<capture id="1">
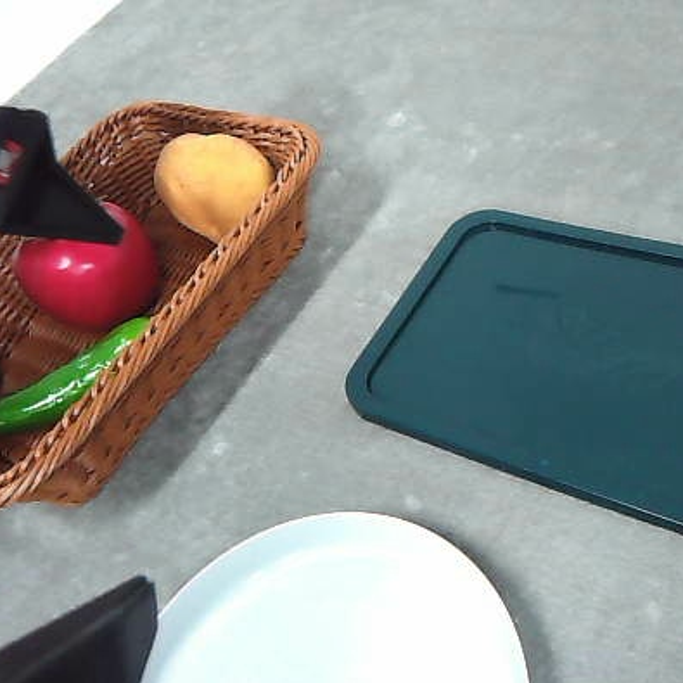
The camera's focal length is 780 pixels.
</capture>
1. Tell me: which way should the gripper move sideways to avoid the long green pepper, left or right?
Right.
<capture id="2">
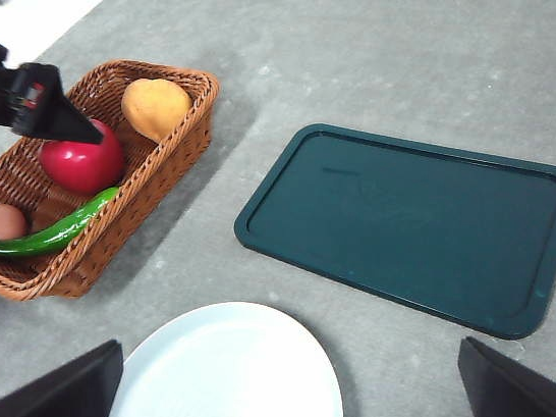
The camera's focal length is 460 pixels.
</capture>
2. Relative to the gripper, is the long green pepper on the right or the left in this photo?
Left.
